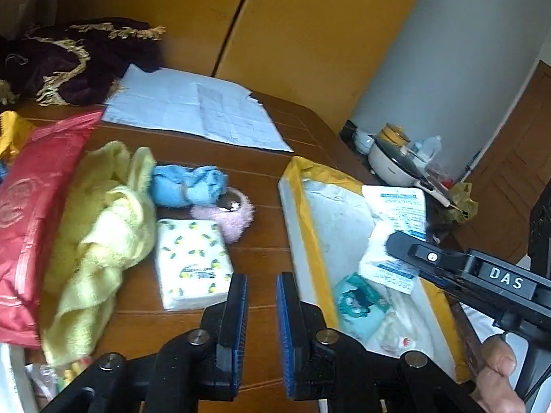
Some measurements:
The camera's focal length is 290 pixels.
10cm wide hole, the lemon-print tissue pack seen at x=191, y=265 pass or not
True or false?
True

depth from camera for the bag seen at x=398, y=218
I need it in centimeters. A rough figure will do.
Approximately 20cm

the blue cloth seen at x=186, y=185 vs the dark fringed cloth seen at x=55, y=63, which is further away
The dark fringed cloth

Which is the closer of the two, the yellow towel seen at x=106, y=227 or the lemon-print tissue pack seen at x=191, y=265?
The yellow towel

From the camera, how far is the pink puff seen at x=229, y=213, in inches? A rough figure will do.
Approximately 10in

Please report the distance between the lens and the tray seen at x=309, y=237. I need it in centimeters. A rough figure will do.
Approximately 26cm

